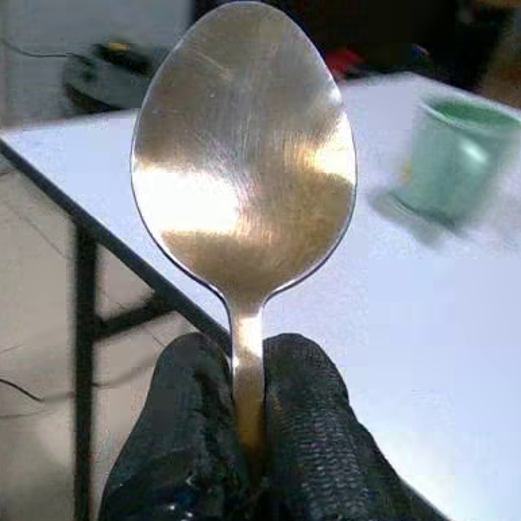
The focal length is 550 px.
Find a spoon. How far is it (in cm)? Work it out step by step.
Location: (246, 163)
Edge pixels: (170, 259), (355, 177)
Size in pixels = √((355 − 170)² + (259 − 177)²) = 202 px
True size ≈ 4.3 cm
Depth = focal length × true size / size in pixels = 550 × 4.3 / 202 = 11.7 cm
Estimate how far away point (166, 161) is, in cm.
11.6
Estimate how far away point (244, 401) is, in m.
0.091
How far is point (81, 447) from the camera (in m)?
0.729
